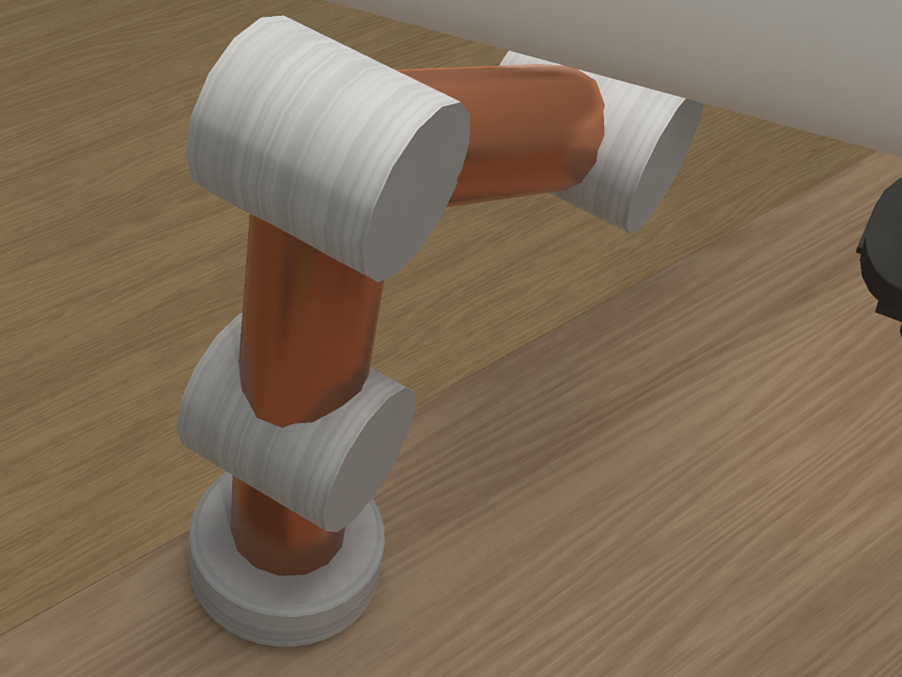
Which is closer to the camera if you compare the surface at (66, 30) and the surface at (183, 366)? Looks like the surface at (183, 366).
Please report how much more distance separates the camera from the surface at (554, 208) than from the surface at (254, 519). Around 1306 mm, I think.
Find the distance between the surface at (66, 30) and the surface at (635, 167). About 1644 mm apart.
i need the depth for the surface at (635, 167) Looks like 634 mm.
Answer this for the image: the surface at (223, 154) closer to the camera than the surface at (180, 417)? yes
